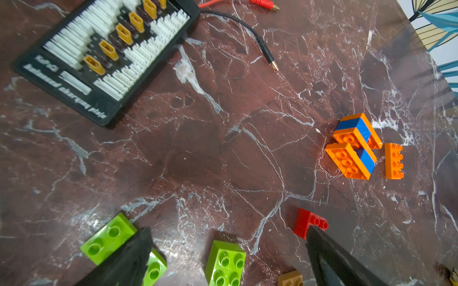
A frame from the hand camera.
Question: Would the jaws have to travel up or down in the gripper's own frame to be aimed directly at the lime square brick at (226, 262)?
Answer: You'd move down.

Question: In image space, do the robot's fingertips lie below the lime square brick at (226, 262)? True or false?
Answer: False.

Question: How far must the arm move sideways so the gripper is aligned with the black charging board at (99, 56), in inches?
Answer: It comes to 4.1 inches to the left.

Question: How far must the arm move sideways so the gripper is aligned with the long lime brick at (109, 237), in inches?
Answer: It comes to 3.7 inches to the left.

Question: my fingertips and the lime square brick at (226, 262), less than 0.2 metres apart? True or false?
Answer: true

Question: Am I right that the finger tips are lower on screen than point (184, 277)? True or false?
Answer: False.

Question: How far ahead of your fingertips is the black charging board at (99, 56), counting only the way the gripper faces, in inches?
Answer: About 3.2 inches, forward only.

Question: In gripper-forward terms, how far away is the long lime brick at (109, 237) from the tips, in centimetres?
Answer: The long lime brick at (109, 237): 1.9 centimetres.

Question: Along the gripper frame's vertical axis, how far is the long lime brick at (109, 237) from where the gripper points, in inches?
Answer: The gripper should go 1.3 inches down.

